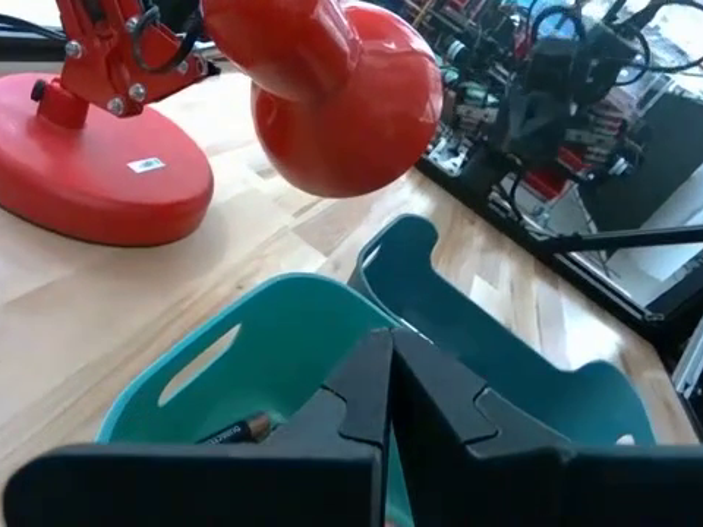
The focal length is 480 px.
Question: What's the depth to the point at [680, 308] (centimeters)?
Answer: approx. 65.4cm

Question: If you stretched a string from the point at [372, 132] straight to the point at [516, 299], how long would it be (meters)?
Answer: approx. 0.354m

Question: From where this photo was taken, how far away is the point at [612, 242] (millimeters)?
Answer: approx. 672mm

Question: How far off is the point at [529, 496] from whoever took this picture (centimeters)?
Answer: approx. 4.5cm

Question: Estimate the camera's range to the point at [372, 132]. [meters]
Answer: approx. 0.266m

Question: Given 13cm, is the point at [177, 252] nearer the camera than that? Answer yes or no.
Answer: no

